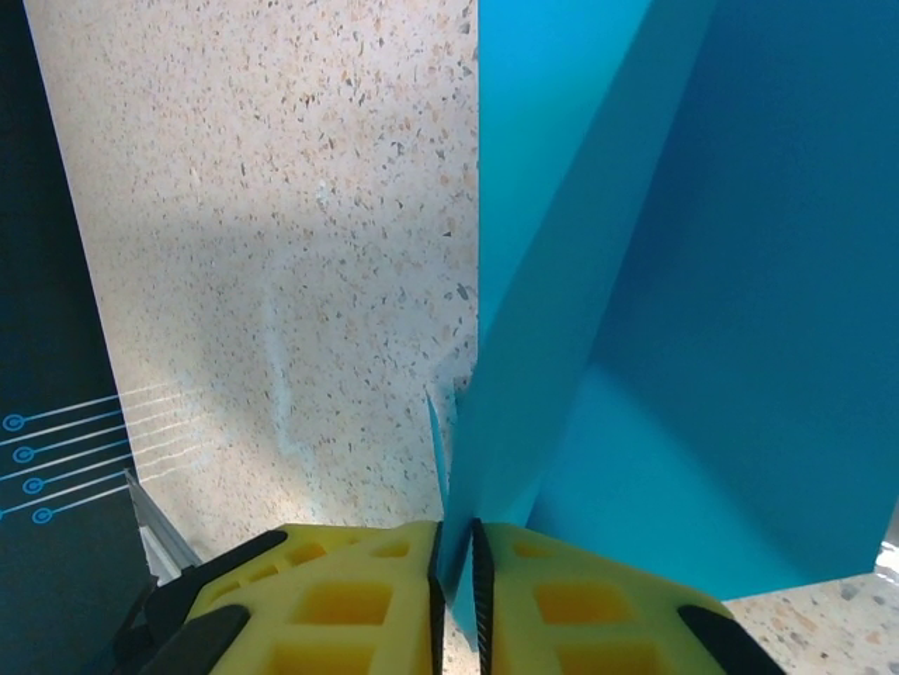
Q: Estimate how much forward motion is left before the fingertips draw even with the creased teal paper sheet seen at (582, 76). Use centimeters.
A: 5.4 centimeters
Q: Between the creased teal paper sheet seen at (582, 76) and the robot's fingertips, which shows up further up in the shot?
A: the creased teal paper sheet seen at (582, 76)
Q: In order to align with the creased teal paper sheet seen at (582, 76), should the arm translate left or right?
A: right
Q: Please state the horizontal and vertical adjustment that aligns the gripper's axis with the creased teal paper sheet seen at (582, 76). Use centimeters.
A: right by 2.5 centimeters and up by 7.2 centimeters
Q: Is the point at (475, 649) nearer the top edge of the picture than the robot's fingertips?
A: no
